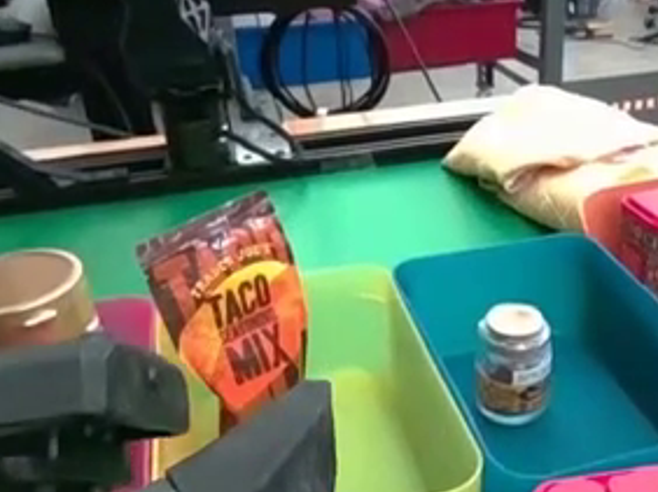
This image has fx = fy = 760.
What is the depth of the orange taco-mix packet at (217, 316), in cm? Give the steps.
Real size ~ 6.7 cm
Opposite edges: (171, 337), (298, 280)
Size in the image = sqrt((298 - 171)**2 + (337 - 280)**2) = 139 px
Distance = focal length * real size / size in the image = 760 * 6.7 / 139 = 36.6 cm
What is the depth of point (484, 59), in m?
2.570
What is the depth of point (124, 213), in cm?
63.2
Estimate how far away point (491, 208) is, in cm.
64.0
